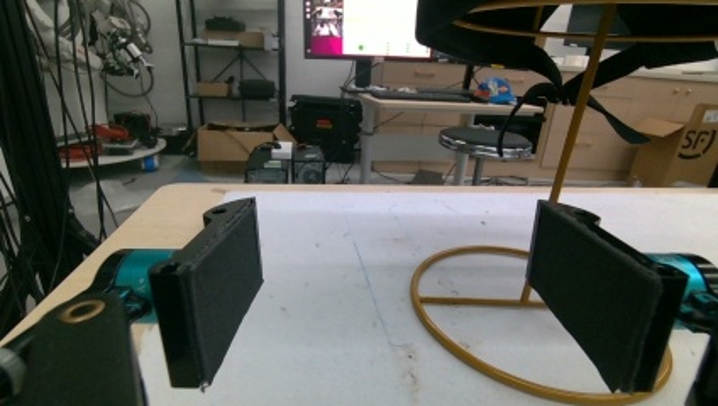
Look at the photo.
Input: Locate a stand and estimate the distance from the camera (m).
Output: <486, 369>, 0.2 m
